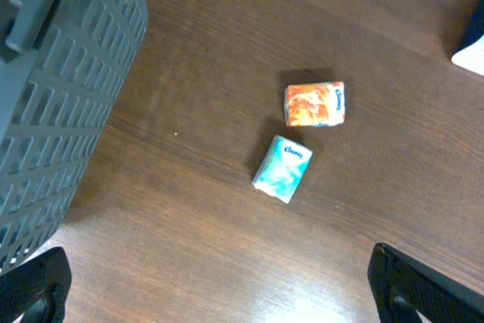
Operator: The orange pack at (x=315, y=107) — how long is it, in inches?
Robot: 3.0 inches, roughly.
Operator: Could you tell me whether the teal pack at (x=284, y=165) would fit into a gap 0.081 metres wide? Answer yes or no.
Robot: yes
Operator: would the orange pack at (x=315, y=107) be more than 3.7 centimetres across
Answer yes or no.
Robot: yes
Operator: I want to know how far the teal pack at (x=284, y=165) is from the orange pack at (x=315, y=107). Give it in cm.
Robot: Somewhere around 8.7 centimetres.
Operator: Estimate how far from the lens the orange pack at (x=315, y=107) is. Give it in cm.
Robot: Maybe 39.5 centimetres.
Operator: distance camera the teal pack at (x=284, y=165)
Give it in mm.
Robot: Looks like 392 millimetres.
